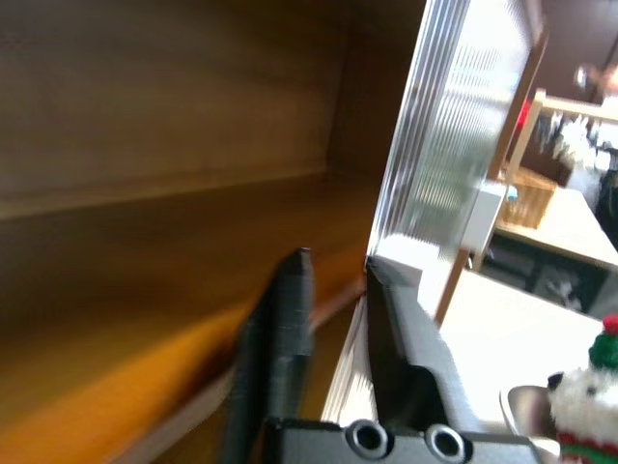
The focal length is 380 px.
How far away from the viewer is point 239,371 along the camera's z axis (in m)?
0.078

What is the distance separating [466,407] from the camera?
0.072 metres

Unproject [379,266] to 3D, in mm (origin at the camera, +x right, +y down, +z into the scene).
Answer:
(20, 9, 107)

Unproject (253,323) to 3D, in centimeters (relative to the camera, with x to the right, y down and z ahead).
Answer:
(-1.3, 2.1, 9.0)

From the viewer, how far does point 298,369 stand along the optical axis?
77mm

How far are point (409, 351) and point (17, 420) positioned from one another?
8.6 centimetres

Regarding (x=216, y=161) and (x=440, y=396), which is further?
(x=216, y=161)

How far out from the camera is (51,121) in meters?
0.172

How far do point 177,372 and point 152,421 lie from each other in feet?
0.040

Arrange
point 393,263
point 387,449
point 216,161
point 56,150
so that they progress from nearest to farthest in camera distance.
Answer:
point 387,449, point 393,263, point 56,150, point 216,161

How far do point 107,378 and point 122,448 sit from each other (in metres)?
0.018

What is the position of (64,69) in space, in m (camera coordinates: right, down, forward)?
(-0.109, -0.074, 0.168)

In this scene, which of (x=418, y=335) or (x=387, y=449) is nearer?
(x=387, y=449)

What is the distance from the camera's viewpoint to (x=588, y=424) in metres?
0.323

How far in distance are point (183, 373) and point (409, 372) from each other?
0.176 ft

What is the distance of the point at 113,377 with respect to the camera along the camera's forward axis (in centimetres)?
9.1

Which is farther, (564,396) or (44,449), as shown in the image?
(564,396)

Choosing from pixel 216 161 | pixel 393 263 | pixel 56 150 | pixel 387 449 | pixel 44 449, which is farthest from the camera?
pixel 216 161

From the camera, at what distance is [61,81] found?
168mm

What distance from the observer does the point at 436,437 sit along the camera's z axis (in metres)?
0.061

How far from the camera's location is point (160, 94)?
21.4cm

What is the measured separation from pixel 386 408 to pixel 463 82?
0.130m

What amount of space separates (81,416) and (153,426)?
0.65 inches
